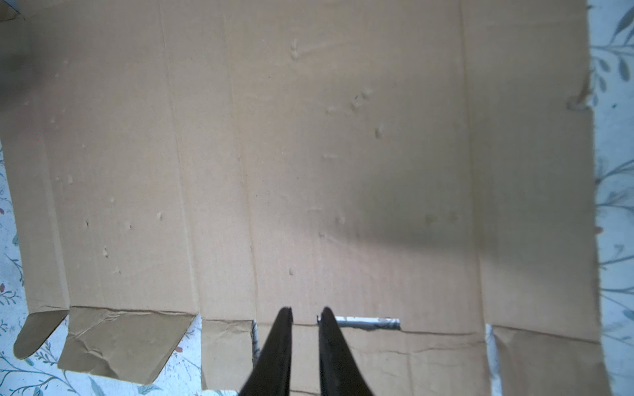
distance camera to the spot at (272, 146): 16.4 cm.
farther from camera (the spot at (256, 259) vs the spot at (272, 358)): The spot at (256, 259).
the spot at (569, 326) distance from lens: 12.8 cm.
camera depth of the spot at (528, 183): 12.8 cm.
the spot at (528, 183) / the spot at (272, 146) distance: 16.0 cm.
